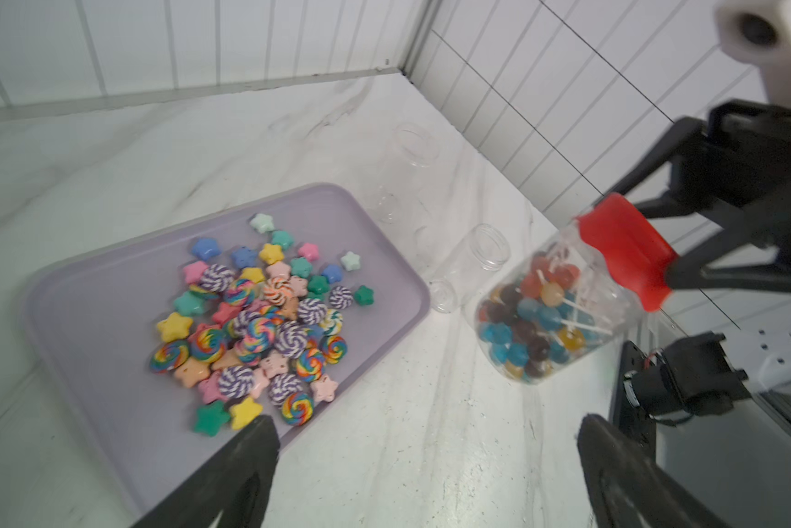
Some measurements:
[INFO] tool tip to the lavender tray at (91, 312) along axis (cm): 13
[INFO] the lavender tray at (91, 312) sideways correction (cm): left by 26
[INFO] the red lid at (626, 252) approach depth from the fingertips (cm): 9
[INFO] planar end effector move to the red lid at (626, 252) (cm): right by 11 and up by 1
